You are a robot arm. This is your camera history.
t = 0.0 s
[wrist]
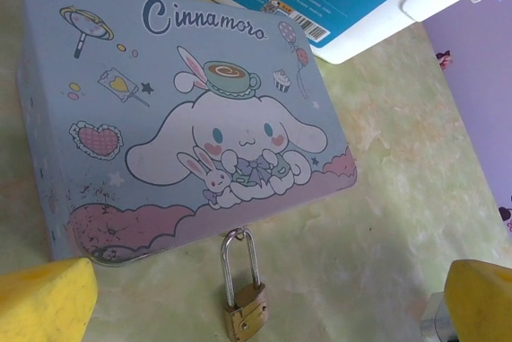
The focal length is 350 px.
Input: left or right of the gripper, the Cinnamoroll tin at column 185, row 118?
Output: left
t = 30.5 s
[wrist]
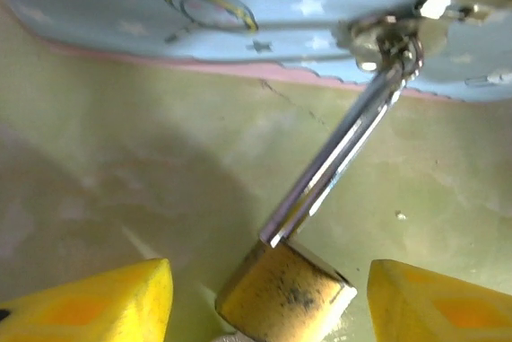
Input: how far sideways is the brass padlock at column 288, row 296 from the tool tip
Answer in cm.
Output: right: 0.4
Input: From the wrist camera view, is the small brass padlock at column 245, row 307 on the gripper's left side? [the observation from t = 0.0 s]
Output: yes
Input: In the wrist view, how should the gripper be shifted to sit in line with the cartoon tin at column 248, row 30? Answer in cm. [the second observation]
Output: left: 0.5; up: 5.7
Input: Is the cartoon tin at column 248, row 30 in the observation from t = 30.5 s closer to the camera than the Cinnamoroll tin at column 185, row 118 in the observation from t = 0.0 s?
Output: yes
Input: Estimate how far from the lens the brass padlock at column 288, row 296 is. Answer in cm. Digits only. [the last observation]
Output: 7.8
